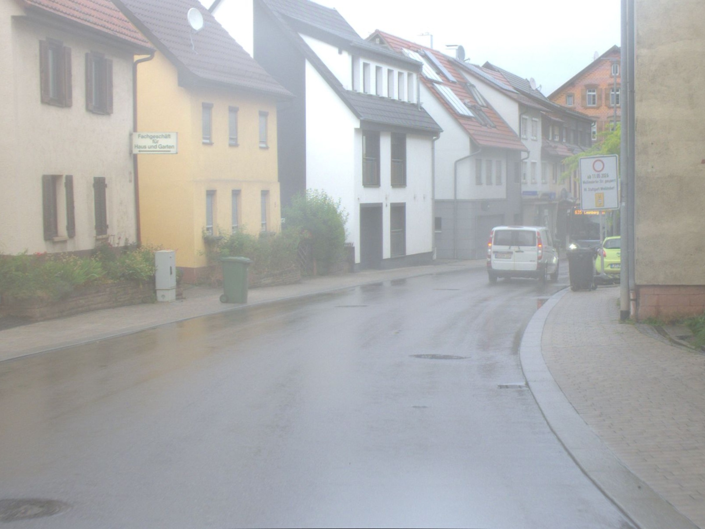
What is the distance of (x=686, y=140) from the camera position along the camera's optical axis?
85.2 feet

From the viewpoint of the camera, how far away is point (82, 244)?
31017 millimetres

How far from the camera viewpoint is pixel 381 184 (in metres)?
57.8

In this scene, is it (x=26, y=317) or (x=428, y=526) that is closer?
(x=428, y=526)

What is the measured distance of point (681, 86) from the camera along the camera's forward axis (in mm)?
25925

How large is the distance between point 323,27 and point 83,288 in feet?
102

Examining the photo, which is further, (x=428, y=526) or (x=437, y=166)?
(x=437, y=166)

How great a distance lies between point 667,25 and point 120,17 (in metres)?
13.4

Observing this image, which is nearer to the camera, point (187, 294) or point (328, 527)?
point (328, 527)

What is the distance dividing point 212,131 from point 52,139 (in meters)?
12.5

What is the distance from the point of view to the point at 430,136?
6474 cm

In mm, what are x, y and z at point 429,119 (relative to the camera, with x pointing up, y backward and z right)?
(6150, -64314, 3270)

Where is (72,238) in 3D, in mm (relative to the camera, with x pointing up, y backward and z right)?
(512, -30337, -5618)

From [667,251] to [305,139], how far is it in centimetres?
3195

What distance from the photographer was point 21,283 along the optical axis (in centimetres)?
2686

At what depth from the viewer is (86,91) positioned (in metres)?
31.4

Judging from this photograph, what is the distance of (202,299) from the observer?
35.3 metres

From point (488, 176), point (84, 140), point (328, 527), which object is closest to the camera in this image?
point (328, 527)

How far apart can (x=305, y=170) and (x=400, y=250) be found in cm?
594

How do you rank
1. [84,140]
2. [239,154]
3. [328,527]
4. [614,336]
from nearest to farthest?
[328,527] → [614,336] → [84,140] → [239,154]

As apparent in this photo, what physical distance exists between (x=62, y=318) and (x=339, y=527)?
19802 millimetres

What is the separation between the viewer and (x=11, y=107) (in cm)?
2812

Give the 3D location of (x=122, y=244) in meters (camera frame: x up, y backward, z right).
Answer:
(0.43, -32.68, -4.97)
